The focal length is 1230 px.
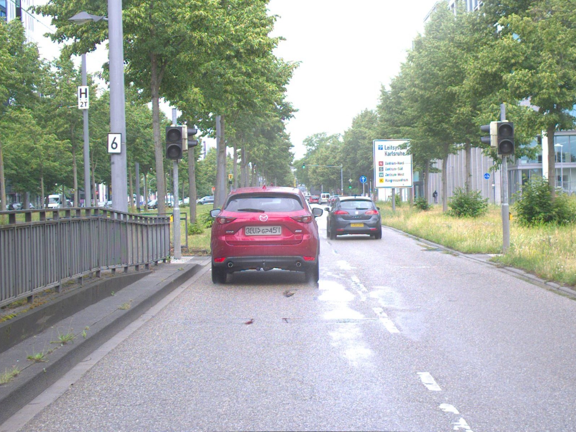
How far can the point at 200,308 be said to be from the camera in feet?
54.3

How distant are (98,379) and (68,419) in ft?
5.99

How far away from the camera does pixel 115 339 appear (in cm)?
1257

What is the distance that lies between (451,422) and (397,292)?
10.8 m

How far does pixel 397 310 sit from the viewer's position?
1594cm

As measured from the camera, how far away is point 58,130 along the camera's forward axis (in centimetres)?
7929

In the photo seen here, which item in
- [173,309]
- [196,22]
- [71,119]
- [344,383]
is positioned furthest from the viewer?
[71,119]

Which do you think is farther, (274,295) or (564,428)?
(274,295)

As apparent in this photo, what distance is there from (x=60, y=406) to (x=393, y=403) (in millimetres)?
2437

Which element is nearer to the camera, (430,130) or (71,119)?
(430,130)

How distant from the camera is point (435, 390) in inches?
381

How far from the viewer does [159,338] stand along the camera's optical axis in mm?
13134

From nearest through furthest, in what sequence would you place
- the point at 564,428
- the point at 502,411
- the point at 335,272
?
the point at 564,428, the point at 502,411, the point at 335,272

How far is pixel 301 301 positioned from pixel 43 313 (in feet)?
19.4

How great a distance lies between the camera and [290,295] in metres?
18.4

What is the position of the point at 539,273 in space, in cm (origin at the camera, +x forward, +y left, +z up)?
(2212, -453, -102)

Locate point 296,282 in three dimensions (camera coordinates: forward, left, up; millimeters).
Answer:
(20624, -144, -1110)

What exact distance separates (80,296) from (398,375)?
4.78 meters

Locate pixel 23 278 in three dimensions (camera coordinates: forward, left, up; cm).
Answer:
(1178, 252, -59)

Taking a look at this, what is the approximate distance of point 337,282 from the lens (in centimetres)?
2093

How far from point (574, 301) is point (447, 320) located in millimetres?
3371

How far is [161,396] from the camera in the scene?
9.35 meters

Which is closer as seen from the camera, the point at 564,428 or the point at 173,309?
the point at 564,428
